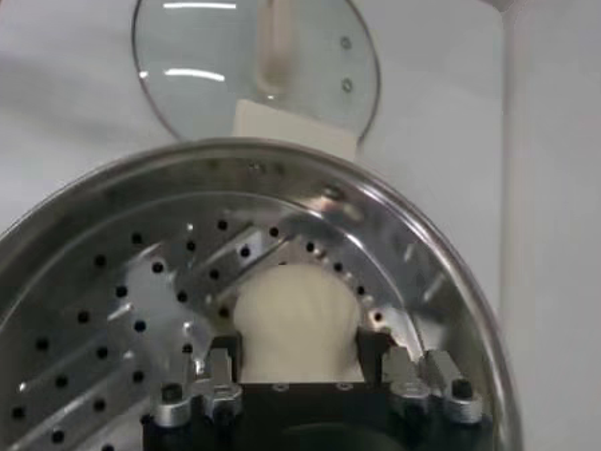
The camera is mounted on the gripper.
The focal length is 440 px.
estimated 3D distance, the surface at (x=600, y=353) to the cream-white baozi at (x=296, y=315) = 0.356m
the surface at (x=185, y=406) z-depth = 0.141m
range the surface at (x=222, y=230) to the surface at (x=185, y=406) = 0.154m
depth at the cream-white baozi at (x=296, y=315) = 0.232m
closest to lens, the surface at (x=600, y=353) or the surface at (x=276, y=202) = the surface at (x=276, y=202)
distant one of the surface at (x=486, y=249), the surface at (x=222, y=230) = the surface at (x=486, y=249)
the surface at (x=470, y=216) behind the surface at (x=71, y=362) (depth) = 0.309m
